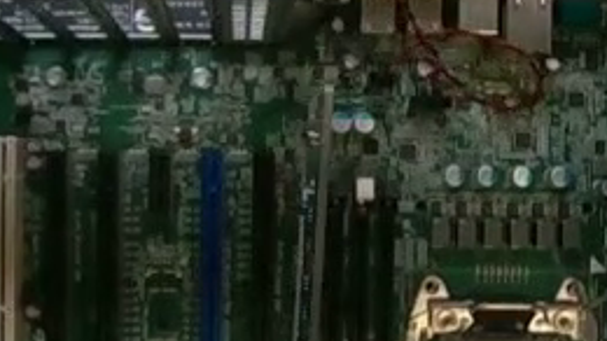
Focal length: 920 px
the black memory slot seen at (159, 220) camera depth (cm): 37.3
